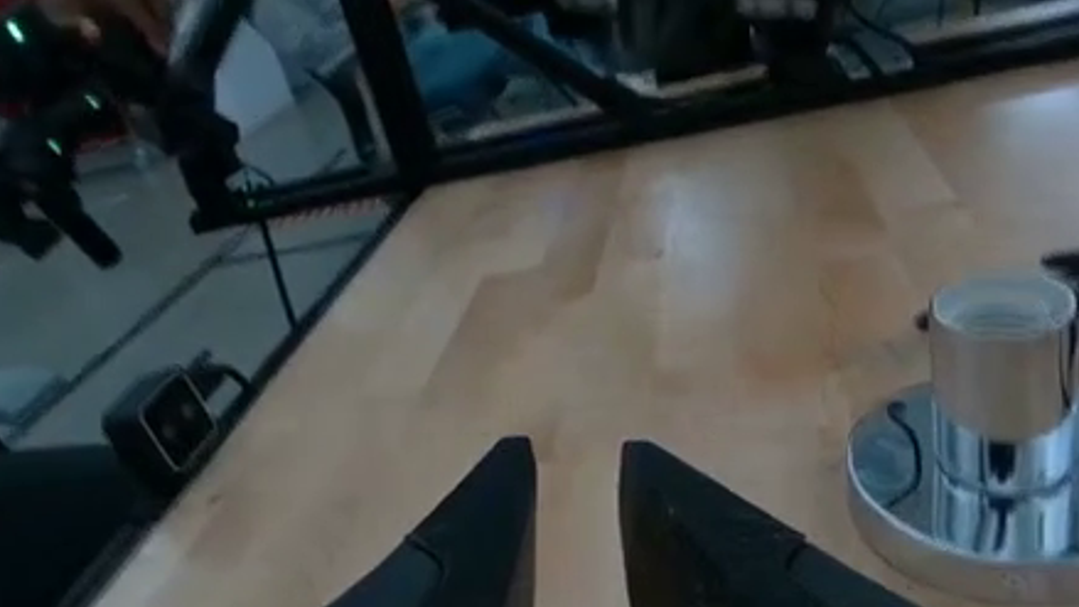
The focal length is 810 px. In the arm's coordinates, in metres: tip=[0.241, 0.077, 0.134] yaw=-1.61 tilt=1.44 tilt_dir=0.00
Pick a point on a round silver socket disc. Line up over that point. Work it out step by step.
Round silver socket disc: pixel (1023, 473)
Spot straight below the gripper: below the image
Error right in the image ≈ 0.121 m
Error up in the image ≈ 0.111 m
Image right, in the arm's axes = (cos(yaw), sin(yaw)) = (cos(-1.61), sin(-1.61)) = (-0.039, -0.999)
Image up, in the arm's axes = (-sin(yaw), cos(yaw)) = (0.999, -0.039)
Move = error right * image right + error up * image up = 0.121 * (-0.039, -0.999) + 0.111 * (0.999, -0.039) = (0.106, -0.125) m
New position = tip + move = (0.241, 0.077) + (0.106, -0.125) = (0.347, -0.048) m
Distance to move = sqrt(0.106^2 + (-0.125)^2) = 0.164 m
Lined up before moving (within 0.02 m)? 0.164 >= 0.02, so no
